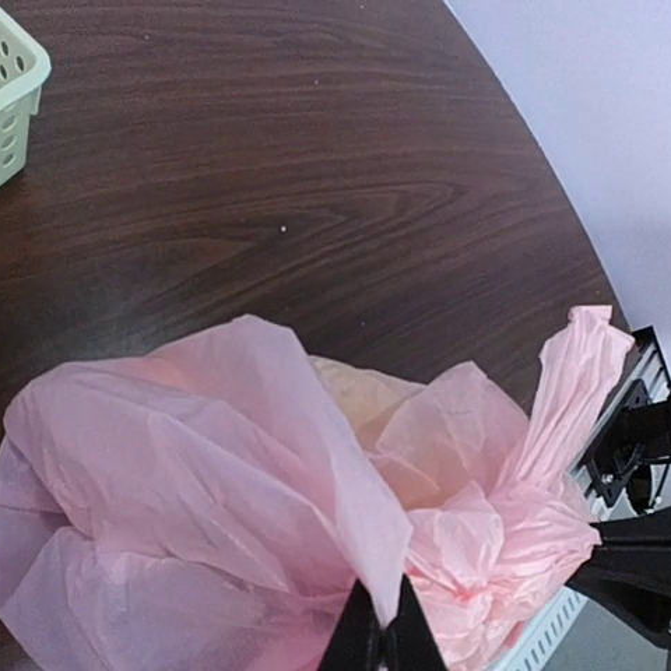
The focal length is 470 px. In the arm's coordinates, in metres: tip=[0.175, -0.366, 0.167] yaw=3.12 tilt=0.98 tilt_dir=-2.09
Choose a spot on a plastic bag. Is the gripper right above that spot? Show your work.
Plastic bag: at (193, 496)
Going straight down, the gripper lands at: (341, 585)
Error right in the picture ~ -0.034 m
Error up in the picture ~ 0.020 m
Picture right, in the arm's axes = (cos(yaw), sin(yaw)) = (cos(3.12), sin(3.12)) = (-1.000, 0.022)
Picture up, in the arm's axes = (-sin(yaw), cos(yaw)) = (-0.022, -1.000)
Move = error right * picture right + error up * picture up = -0.034 * (-1.000, 0.022) + 0.020 * (-0.022, -1.000) = (0.034, -0.021) m
Target = tip + move = (0.175, -0.366) + (0.034, -0.021) = (0.209, -0.387) m
Distance to move = sqrt(0.034**2 + (-0.021)**2) = 0.040 m
Lined up (within 0.02 m)? 0.040 >= 0.02, so no
